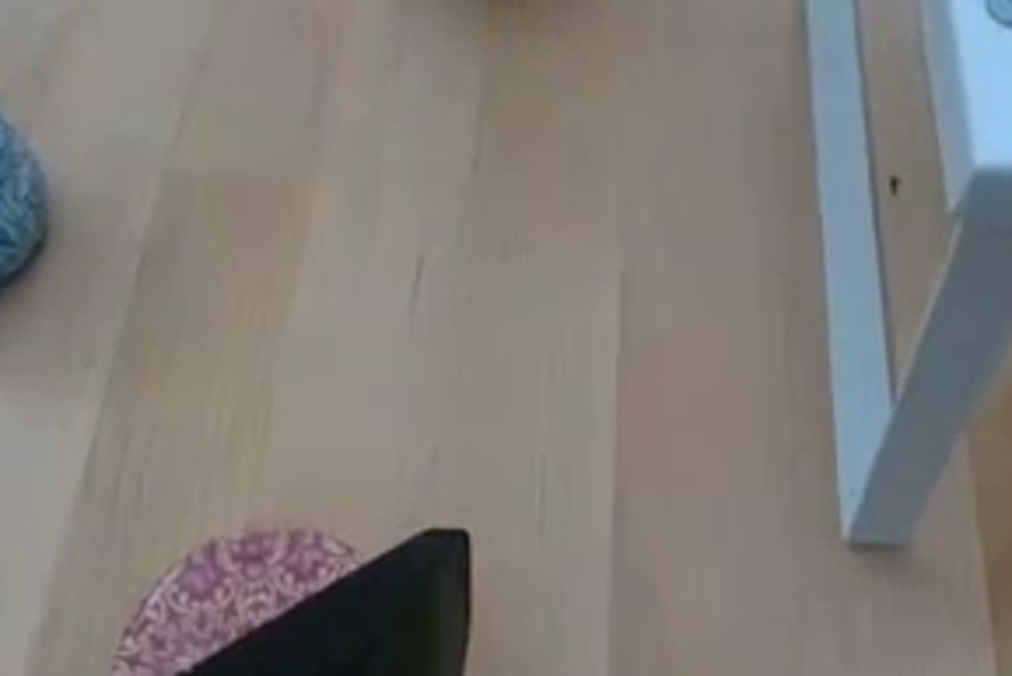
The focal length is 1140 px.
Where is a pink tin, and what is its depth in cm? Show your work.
Pixel: (218, 607)
Endpoints: (116, 653), (321, 532)
Apparent span = √((321 - 116)² + (653 - 532)²) = 238 px
True span ≈ 4.8 cm
Depth = focal length · true span / apparent span = 1140 · 4.8 / 238 = 23.0 cm
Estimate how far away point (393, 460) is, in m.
0.298
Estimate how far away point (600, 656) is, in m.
0.272
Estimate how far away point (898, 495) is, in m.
0.254
